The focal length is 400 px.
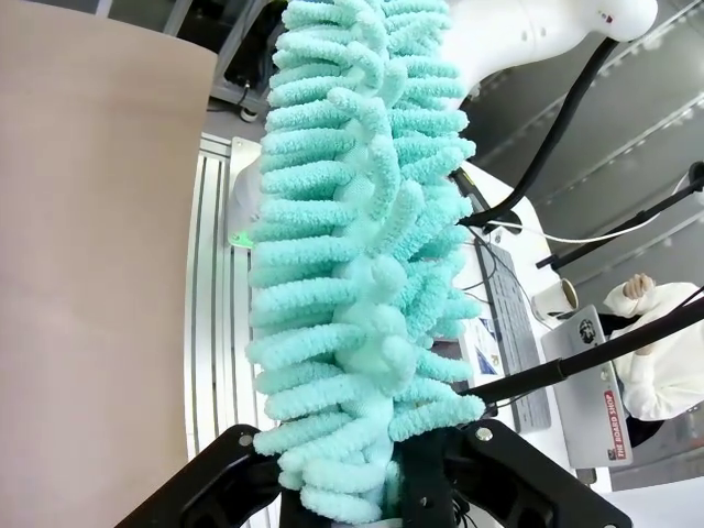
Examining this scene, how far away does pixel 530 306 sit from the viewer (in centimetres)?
90.8

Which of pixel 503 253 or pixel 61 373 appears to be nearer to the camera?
pixel 61 373

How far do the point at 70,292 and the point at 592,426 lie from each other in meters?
0.923

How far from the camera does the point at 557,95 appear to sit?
209.6 centimetres

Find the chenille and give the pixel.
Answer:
[352,276]

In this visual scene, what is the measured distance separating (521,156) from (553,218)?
45.0 cm

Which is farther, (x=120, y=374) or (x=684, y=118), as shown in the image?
(x=684, y=118)

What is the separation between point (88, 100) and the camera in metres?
0.431

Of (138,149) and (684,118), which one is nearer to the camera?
(138,149)

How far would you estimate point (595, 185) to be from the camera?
202.5cm

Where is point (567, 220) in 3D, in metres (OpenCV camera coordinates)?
(1.273, -0.390, 2.197)

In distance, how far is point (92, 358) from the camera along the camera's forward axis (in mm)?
317

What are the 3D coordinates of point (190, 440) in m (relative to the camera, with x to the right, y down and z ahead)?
(-0.216, 0.200, 0.450)

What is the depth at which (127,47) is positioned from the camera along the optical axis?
52.0cm

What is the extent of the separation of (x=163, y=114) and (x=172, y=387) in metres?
0.402

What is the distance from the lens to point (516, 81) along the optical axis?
2.290 m

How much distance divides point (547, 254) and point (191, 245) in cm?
97.6

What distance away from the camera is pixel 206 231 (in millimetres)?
605
